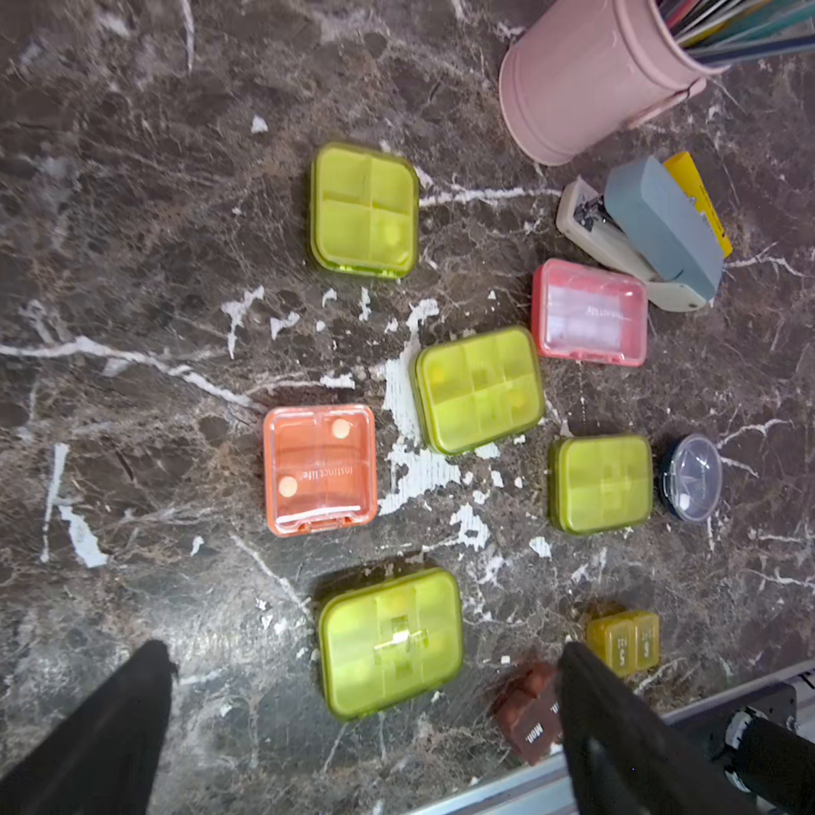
from the camera's view, the pink box at (591, 303) is, relative to the yellow-green lid at (392, 626), on the right.
Considering only the image's vertical axis, the way the pink box at (591, 303) lies from the yellow-green lid at (392, 626) is up.
